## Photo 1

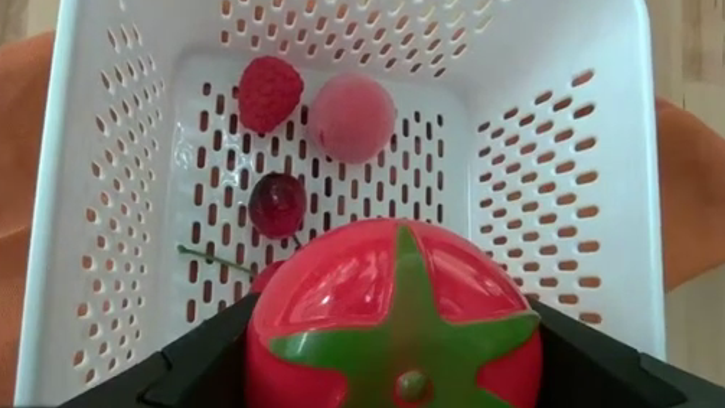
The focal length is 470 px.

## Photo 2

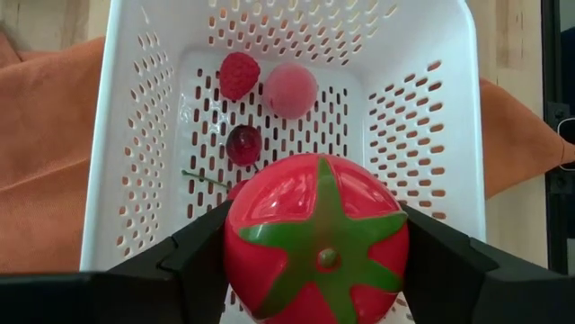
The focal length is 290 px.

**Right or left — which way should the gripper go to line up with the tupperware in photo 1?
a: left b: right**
a

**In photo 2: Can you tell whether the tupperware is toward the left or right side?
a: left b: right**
a

